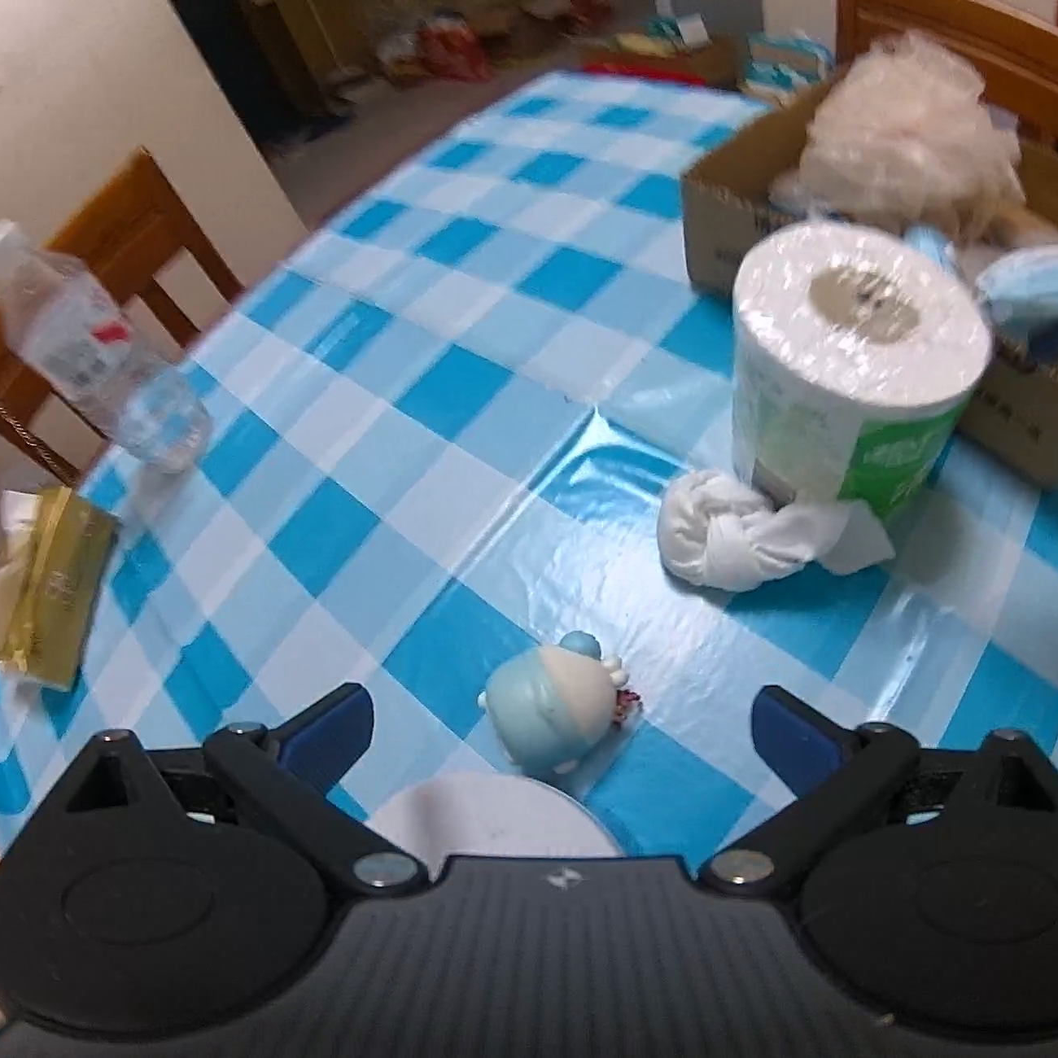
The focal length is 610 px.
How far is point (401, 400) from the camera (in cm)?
34.2
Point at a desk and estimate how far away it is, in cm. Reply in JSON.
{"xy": [449, 408], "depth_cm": 33.0}
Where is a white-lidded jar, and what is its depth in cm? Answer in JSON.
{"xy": [490, 815], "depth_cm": 16.7}
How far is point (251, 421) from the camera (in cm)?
36.6
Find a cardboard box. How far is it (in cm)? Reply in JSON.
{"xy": [734, 237], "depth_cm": 27.5}
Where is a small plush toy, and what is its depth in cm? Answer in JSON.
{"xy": [547, 725], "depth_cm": 20.7}
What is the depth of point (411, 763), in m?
0.25
